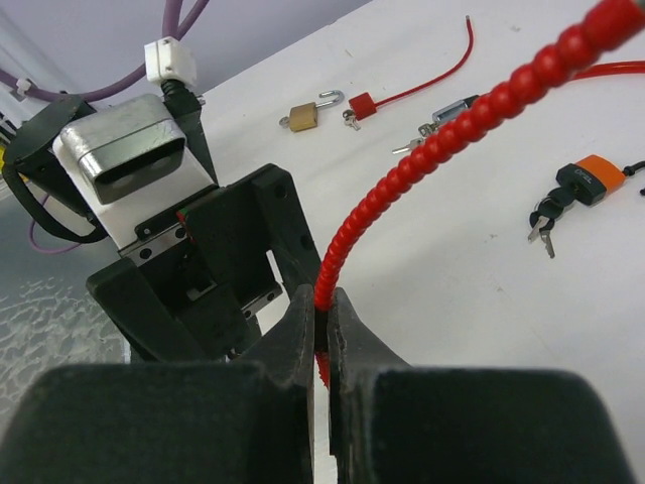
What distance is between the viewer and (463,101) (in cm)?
48.8

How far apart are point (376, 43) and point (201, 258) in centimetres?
58.7

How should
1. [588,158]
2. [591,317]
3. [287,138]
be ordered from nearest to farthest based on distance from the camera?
[591,317]
[588,158]
[287,138]

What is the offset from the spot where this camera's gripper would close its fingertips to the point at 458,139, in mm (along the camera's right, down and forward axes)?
(26, -39, -75)

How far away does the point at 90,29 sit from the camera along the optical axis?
679 mm

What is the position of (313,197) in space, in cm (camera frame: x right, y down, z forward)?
(-1.6, -6.4, 51.4)

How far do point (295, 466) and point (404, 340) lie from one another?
1.071 ft

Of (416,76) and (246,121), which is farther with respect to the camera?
(246,121)

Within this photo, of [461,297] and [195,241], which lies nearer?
[195,241]

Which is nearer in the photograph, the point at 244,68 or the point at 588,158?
the point at 588,158

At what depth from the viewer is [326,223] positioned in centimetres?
48.4

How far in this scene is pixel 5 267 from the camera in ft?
2.124

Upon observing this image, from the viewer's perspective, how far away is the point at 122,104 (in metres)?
0.159

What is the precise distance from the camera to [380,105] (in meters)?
0.567

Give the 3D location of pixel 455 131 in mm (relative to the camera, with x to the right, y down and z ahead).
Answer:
(24, -22, 75)

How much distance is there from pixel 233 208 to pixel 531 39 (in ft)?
1.795

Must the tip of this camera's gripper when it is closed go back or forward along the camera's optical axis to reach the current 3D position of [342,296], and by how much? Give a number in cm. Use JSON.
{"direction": "back", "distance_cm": 2.0}

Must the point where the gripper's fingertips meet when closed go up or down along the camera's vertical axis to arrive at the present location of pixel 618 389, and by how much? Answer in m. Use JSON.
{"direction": "down", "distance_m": 0.092}

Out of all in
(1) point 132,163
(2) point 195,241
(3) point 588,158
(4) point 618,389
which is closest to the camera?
(1) point 132,163

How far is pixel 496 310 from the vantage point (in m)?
0.364

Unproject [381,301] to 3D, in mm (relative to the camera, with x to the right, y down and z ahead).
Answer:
(57, 57, 405)

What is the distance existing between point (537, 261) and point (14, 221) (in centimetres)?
85.1

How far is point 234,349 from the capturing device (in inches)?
9.29

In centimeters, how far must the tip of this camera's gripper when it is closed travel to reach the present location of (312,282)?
6.8

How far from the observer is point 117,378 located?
3.4 cm

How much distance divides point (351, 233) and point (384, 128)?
47.7cm

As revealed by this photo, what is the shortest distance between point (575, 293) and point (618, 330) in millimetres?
42
